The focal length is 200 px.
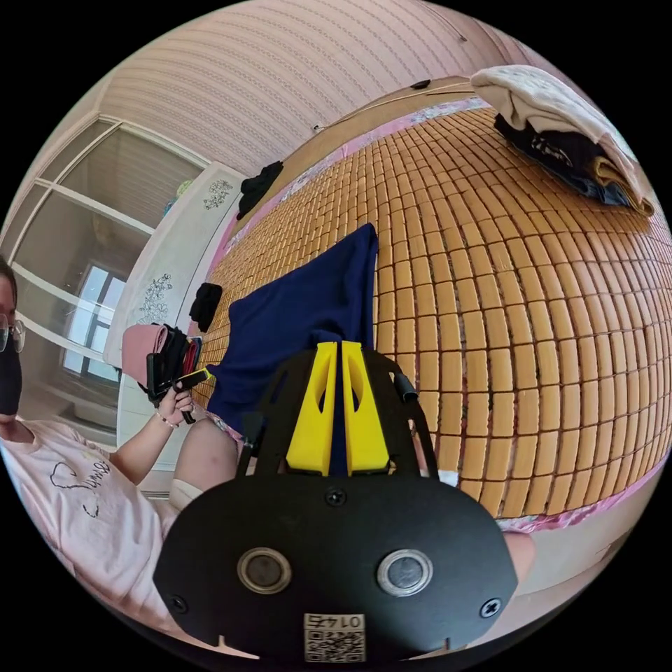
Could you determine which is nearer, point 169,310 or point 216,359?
point 216,359

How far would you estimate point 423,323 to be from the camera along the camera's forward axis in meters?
0.19

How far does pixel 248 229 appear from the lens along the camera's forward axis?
82.8 cm

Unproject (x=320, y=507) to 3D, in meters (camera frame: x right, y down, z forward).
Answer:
(-0.004, 0.043, 0.041)

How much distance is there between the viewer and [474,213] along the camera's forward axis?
0.573 feet

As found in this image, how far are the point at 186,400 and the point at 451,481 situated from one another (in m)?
0.53

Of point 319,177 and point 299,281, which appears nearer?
point 299,281

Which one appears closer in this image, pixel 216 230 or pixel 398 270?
pixel 398 270

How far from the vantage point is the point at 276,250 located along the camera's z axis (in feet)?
1.57

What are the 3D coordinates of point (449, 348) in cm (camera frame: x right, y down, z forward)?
(10.7, 0.4, 16.9)

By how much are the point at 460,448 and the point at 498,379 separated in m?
0.07

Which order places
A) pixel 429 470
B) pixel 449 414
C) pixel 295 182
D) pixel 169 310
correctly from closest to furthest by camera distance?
pixel 429 470
pixel 449 414
pixel 295 182
pixel 169 310

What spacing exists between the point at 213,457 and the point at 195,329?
741 millimetres

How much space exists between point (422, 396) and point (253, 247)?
2.416 ft

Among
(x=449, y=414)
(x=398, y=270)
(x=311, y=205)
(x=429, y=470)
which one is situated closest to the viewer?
(x=429, y=470)

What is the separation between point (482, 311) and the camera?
0.513 ft

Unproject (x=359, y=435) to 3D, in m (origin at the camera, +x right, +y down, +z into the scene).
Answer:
(0.008, 0.033, 0.066)

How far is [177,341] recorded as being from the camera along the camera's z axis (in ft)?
2.01

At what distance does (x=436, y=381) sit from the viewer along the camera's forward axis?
16.9cm

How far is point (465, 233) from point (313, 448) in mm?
259

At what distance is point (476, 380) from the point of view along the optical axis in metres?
0.15

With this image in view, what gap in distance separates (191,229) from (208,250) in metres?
0.22

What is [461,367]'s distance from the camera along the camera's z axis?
15.8 centimetres
